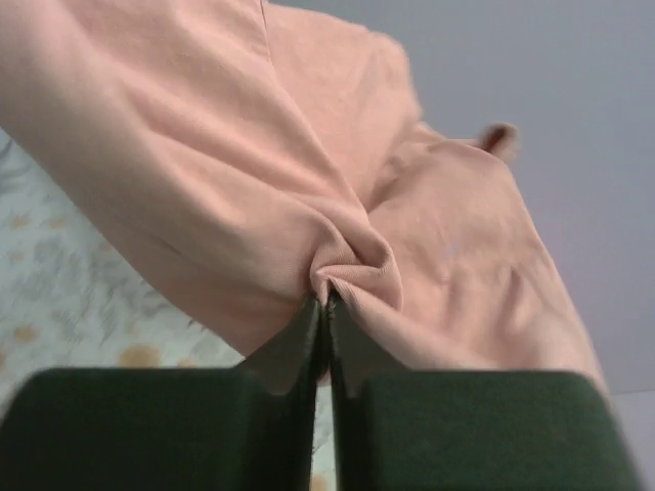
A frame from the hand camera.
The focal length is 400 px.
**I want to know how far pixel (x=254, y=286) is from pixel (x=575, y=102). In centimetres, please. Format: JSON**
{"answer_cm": 55.3}

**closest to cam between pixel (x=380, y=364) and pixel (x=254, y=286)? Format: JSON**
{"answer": "pixel (x=380, y=364)"}

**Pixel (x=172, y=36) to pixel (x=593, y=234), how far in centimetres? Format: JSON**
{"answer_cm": 59.5}

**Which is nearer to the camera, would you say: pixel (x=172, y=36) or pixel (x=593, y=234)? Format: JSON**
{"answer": "pixel (x=172, y=36)"}

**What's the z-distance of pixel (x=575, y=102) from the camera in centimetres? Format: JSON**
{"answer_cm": 52.1}

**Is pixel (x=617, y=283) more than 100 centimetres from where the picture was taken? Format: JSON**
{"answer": false}

